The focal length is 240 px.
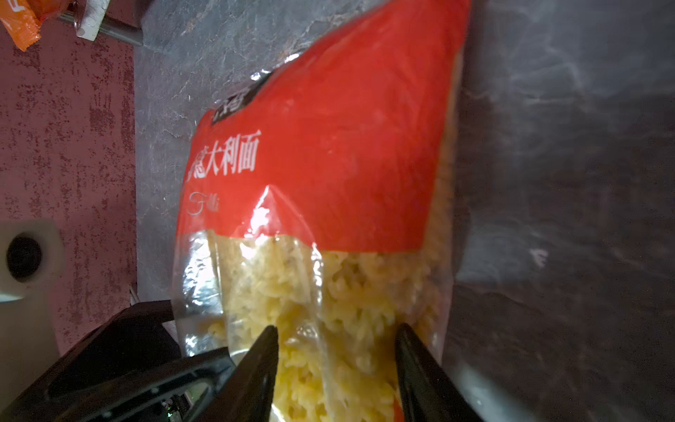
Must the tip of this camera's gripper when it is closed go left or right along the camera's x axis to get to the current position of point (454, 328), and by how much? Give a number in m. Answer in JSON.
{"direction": "right", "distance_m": 0.051}

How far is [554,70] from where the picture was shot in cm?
7.3

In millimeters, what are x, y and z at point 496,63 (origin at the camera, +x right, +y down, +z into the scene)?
(57, -46, 82)

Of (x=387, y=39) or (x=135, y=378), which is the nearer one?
(x=387, y=39)

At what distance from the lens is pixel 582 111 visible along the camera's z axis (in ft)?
0.230

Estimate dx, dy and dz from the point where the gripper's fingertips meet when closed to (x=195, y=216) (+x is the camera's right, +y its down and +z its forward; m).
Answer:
(-0.069, -0.045, 0.027)

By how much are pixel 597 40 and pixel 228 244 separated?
0.454 feet

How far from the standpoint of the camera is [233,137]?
10.1cm

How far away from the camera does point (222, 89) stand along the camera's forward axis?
0.205 meters

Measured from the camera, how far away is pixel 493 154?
85 millimetres

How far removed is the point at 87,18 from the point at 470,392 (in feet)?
1.533

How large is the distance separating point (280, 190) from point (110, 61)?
1.769 ft

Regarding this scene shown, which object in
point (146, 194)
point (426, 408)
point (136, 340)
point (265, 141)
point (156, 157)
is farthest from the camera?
point (146, 194)

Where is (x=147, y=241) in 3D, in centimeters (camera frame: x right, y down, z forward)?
(-30.1, 5.6, 38.4)

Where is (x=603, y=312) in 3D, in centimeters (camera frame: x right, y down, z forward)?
(8.0, 3.0, 7.0)

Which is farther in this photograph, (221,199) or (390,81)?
(221,199)

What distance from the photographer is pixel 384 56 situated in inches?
2.93

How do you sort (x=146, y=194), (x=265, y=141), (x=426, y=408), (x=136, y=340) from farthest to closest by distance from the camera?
(x=146, y=194)
(x=136, y=340)
(x=265, y=141)
(x=426, y=408)

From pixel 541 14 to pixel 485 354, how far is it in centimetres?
11.1

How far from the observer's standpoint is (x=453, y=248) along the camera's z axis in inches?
3.73

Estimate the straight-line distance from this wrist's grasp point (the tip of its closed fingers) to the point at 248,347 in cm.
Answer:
3.5

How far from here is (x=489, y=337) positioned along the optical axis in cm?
8.9

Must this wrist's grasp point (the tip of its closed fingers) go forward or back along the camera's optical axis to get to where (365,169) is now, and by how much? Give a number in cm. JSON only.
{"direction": "back", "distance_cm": 2.1}

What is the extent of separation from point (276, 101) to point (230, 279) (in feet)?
0.235

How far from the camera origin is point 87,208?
423mm

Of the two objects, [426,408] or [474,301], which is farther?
[474,301]
